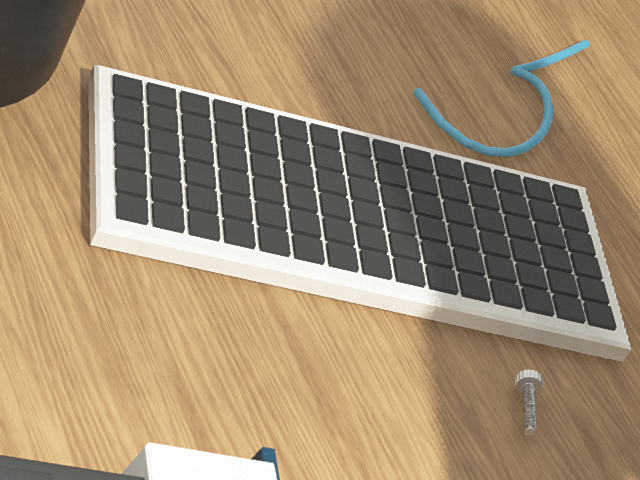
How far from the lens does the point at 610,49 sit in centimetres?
129.1

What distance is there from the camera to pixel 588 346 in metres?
1.042

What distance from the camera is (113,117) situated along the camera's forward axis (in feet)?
3.326

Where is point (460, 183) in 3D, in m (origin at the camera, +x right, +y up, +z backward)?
(0.079, 0.032, -1.086)

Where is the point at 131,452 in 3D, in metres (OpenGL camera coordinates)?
(-0.085, -0.095, -0.872)

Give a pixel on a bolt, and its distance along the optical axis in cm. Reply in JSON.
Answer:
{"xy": [529, 389], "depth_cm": 99.5}

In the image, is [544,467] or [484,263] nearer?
[544,467]

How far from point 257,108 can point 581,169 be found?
0.730ft

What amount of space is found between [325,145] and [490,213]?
10.0cm

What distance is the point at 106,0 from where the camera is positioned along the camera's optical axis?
43.70 inches

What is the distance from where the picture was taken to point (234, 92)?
109.5 centimetres

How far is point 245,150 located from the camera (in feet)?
3.403

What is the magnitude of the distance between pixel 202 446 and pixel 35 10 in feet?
0.777

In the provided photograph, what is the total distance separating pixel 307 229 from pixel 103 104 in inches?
4.98

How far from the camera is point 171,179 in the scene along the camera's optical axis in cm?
99.4

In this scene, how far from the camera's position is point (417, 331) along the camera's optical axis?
100.8 cm

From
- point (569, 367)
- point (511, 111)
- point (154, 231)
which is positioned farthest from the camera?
point (511, 111)

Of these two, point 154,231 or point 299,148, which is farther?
point 299,148
